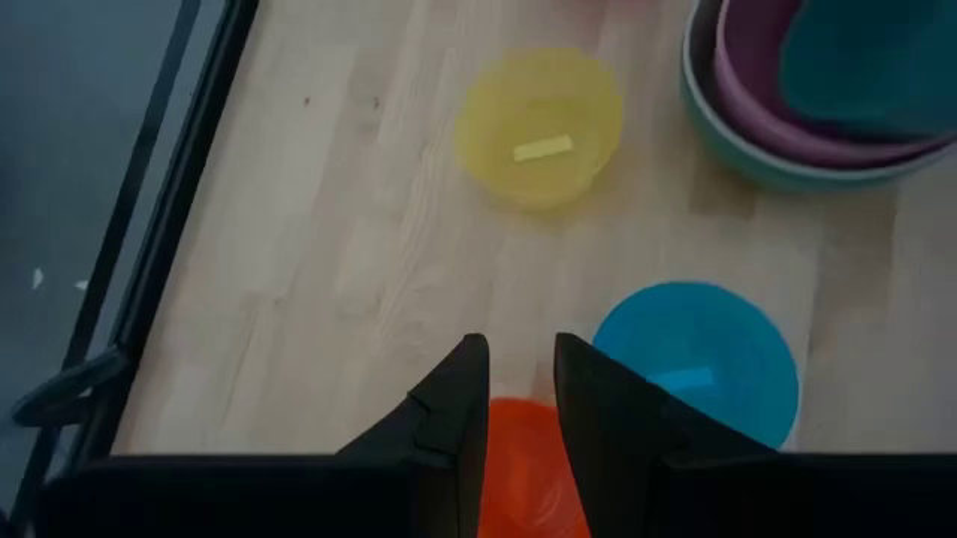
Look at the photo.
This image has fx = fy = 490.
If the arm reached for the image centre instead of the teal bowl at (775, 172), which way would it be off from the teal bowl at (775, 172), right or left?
left

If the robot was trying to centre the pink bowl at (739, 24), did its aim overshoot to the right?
no

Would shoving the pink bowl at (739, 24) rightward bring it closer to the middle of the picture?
no

